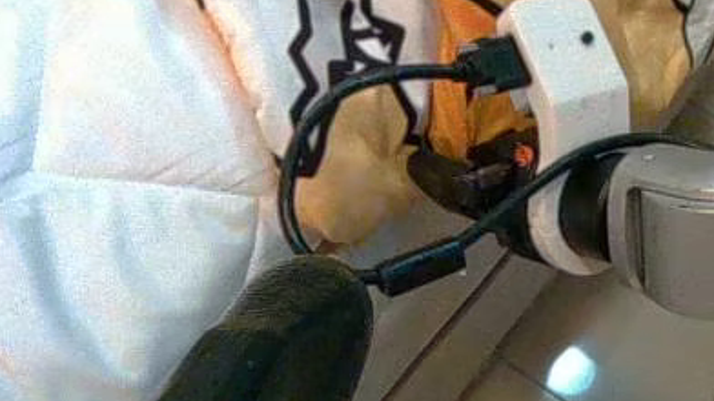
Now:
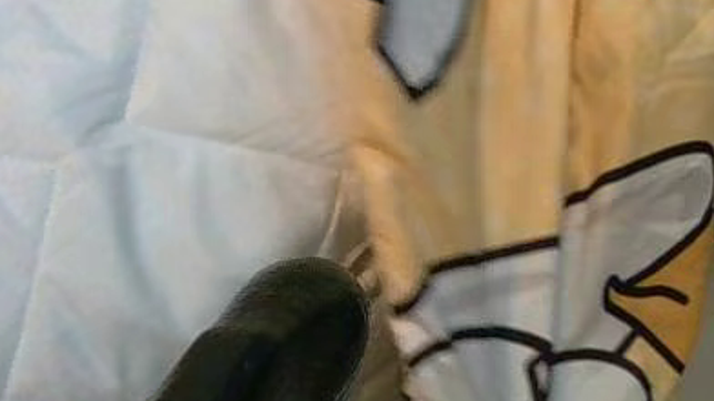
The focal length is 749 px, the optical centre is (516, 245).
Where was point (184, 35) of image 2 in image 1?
[85, 79]
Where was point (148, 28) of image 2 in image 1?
[46, 75]
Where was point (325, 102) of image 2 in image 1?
[235, 132]
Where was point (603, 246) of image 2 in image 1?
hidden
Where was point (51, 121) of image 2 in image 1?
out of view
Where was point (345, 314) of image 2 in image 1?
on the gripper
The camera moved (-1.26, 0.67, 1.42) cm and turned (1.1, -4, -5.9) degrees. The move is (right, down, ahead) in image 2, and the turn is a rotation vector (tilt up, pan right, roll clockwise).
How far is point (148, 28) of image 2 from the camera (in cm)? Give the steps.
Match in image 1: (46, 75)
Lens distortion: small
Without the rotation = (46, 75) rotated by (-1.1, 4, 5.9) degrees = (136, 54)
Disparity in y = 54 - 28 = 26 px
Pixels from centre = 54 - 245 = -191 px
Depth = (focal length * move down - pixels from centre * move ahead) / disparity = (749 * 0.67 - (-191) * 1.42) / 26 = (501.83 - (-271.22)) / 26 = 773.05 / 26 = 29.7 cm
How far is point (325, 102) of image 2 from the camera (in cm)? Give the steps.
Match in image 1: (235, 132)
Lens distortion: small
Without the rotation = (235, 132) rotated by (-1.1, 4, 5.9) degrees = (306, 124)
Disparity in y = 124 - 102 = 22 px
Pixels from centre = 124 - 245 = -121 px
Depth = (focal length * move down - pixels from centre * move ahead) / disparity = (749 * 0.67 - (-121) * 1.42) / 22 = (501.83 - (-171.82)) / 22 = 673.65 / 22 = 30.6 cm
